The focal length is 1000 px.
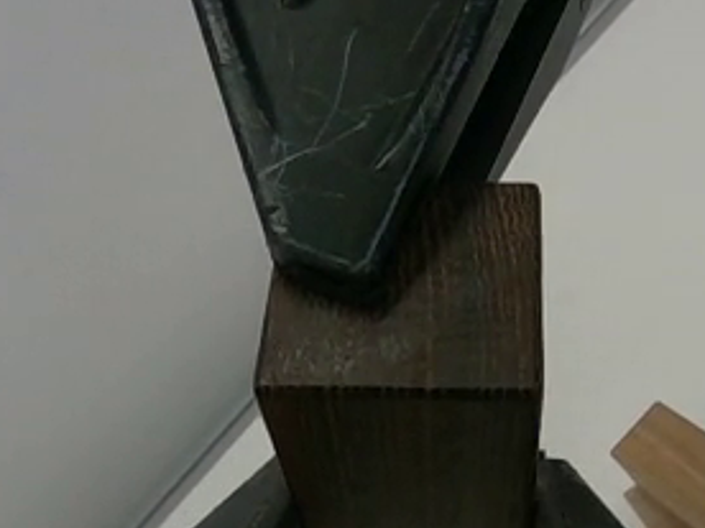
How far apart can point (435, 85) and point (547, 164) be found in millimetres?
576

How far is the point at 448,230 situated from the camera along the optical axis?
0.113m

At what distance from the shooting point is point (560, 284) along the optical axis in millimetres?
586

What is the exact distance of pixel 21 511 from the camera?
0.707 metres

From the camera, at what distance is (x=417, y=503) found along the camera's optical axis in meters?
0.122

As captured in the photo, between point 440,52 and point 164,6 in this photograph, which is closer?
point 440,52

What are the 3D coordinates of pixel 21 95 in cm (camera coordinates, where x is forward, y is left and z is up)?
(63.6, 19.6, 9.9)

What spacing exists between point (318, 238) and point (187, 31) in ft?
1.939

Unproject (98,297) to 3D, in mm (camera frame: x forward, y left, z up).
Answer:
(692, 168, -23)

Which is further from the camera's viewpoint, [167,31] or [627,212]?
[167,31]

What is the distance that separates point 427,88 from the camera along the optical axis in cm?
11.2

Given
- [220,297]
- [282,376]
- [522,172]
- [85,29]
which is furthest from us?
[220,297]

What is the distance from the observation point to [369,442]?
4.38 inches

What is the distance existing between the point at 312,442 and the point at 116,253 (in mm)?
597

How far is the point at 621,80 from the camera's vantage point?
2.235 feet

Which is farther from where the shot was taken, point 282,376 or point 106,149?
point 106,149

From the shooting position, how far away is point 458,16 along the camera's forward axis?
0.115 m

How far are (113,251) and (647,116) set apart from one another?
0.361 metres

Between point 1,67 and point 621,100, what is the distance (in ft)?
1.270

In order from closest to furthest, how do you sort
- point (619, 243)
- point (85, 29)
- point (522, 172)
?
point (619, 243)
point (85, 29)
point (522, 172)

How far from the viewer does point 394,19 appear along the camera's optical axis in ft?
0.382

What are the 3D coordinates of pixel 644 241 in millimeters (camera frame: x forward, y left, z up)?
(566, -169, 14)

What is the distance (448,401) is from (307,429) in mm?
17
